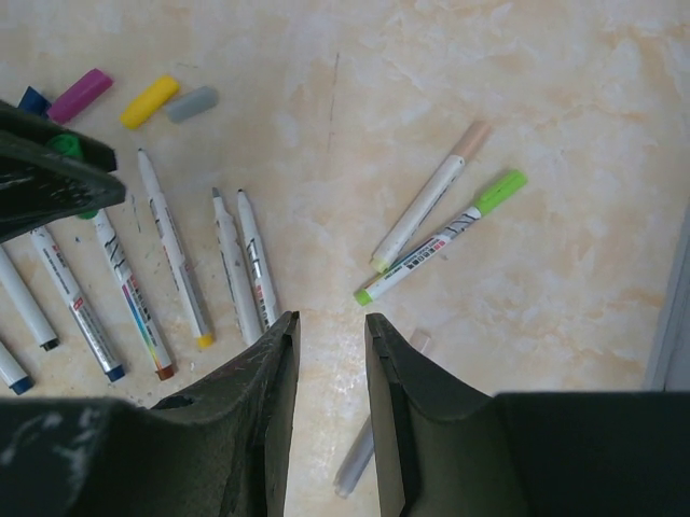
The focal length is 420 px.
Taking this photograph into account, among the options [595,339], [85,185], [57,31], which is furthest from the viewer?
[595,339]

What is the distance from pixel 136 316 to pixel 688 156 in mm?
401

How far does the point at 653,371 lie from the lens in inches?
12.06

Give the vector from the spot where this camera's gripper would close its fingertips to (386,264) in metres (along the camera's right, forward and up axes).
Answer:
(0.031, 0.124, 0.019)

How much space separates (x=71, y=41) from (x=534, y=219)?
325mm

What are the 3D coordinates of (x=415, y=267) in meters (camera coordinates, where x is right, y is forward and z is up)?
(0.046, 0.277, -0.004)

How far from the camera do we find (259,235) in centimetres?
27.5

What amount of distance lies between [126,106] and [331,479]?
0.277 m

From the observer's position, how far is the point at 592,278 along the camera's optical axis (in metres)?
0.301

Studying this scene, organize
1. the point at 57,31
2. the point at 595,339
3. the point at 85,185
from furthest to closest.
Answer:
the point at 595,339 > the point at 57,31 > the point at 85,185

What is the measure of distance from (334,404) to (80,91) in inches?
9.95

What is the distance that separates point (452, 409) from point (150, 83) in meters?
0.280

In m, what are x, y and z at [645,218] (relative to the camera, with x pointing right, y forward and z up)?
(0.219, 0.305, 0.032)

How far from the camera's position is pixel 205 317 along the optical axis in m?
0.271

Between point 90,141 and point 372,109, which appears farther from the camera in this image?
point 372,109

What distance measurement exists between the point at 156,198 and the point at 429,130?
0.183 metres

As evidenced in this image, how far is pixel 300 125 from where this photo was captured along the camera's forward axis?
10.92 inches

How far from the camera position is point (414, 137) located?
286mm

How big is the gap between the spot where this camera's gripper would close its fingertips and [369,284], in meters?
0.129

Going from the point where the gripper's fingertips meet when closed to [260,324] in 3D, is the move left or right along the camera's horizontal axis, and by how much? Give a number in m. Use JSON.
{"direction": "left", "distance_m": 0.051}

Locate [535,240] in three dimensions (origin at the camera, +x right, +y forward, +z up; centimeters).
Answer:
(13.4, 29.6, 1.5)

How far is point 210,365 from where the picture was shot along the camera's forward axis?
10.69 inches

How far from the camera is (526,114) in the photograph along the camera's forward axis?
0.967ft

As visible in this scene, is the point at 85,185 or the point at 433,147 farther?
the point at 433,147

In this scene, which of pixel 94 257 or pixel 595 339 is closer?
pixel 94 257

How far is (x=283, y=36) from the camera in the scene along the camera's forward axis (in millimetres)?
276

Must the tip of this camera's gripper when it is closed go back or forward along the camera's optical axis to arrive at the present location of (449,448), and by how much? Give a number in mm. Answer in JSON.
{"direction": "back", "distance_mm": 99}
